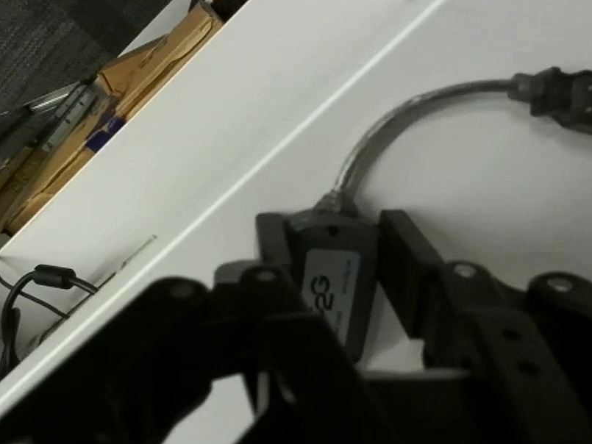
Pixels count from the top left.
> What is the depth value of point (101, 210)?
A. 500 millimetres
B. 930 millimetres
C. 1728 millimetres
A. 500 millimetres
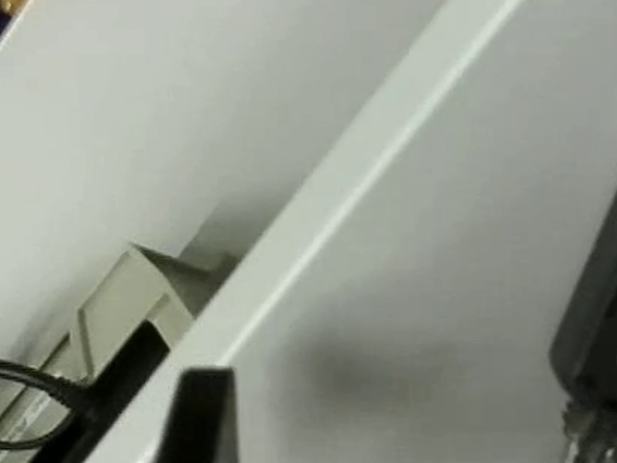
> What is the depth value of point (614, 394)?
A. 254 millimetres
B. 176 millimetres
B. 176 millimetres
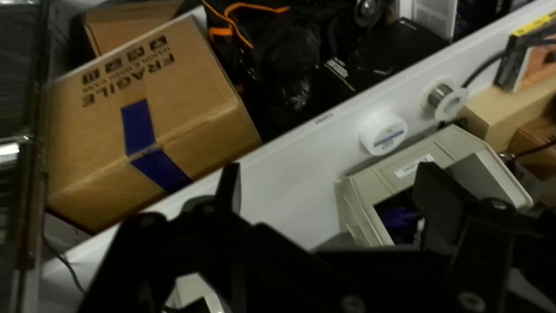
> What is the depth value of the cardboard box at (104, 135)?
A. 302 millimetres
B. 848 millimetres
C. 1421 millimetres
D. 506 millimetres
D. 506 millimetres
